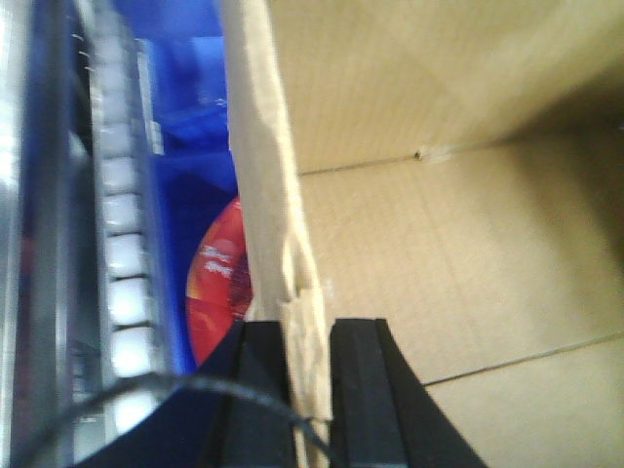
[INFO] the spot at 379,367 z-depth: 3.5 inches.
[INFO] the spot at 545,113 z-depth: 13.4 inches.
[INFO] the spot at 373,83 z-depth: 10.8 inches.
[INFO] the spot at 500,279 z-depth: 12.9 inches.
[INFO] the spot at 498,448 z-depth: 11.3 inches.
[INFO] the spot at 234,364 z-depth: 3.6 inches.
